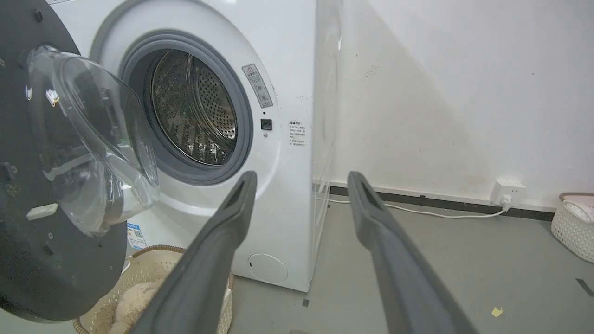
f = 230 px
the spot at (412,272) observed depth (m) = 0.063
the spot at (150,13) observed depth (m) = 0.417
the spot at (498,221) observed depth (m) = 0.863
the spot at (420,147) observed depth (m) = 0.877
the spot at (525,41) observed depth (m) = 0.662
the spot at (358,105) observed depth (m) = 0.879
